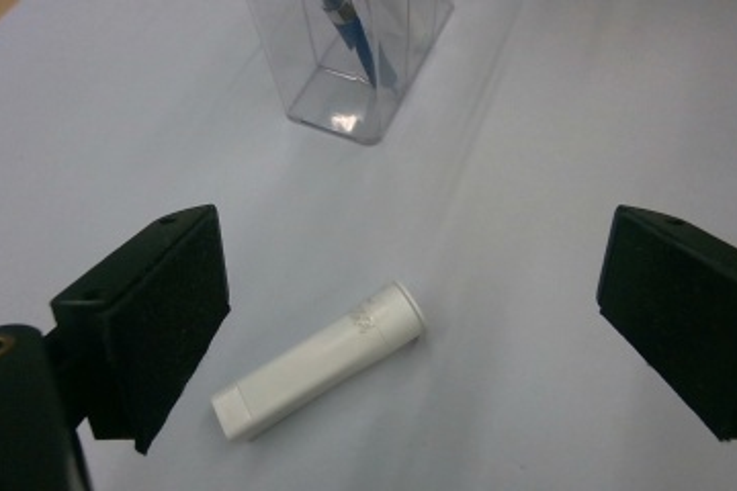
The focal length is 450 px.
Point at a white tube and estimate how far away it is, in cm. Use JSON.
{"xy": [375, 330], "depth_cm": 17.6}
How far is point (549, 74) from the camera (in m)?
0.258
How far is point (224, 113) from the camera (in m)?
0.259
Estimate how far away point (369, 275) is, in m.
0.211
